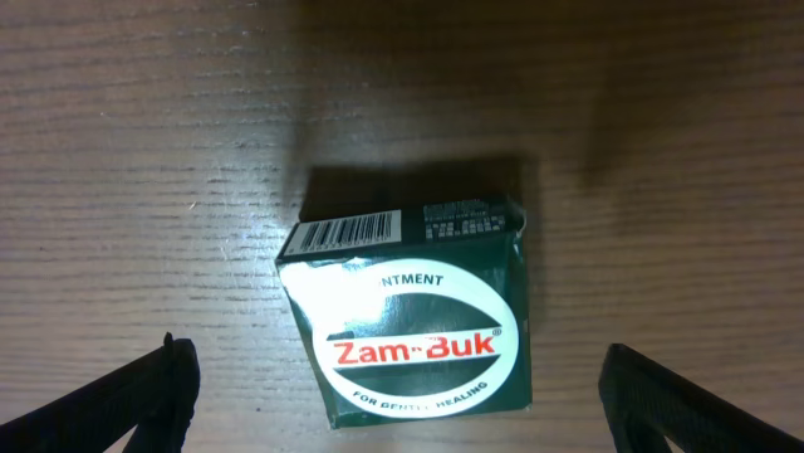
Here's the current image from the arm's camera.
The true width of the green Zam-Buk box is 59 mm.
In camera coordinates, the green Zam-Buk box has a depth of 99 mm.
